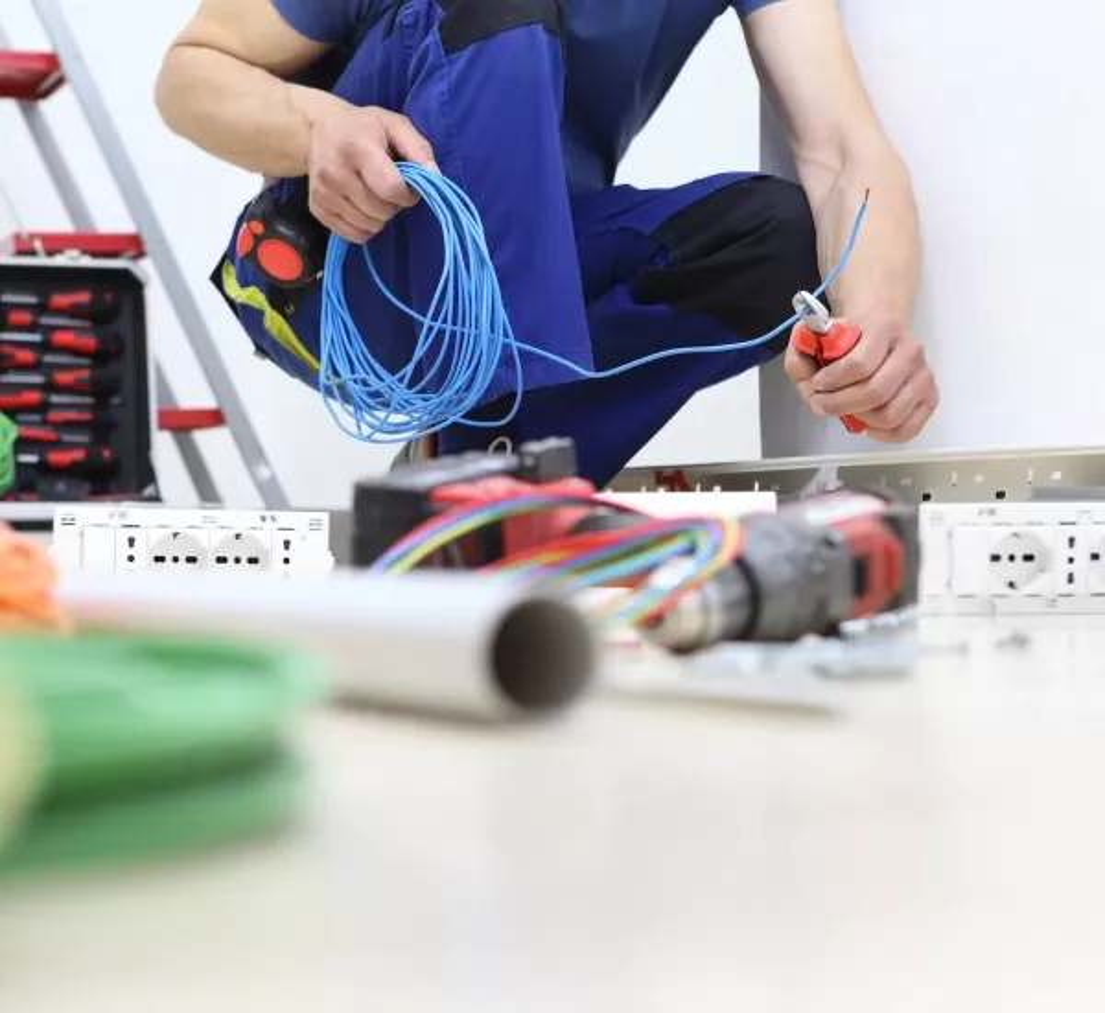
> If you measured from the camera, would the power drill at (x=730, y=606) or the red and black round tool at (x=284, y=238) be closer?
That's the power drill.
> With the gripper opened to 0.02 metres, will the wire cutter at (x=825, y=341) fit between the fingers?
No.
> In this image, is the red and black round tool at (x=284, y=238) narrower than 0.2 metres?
Yes.
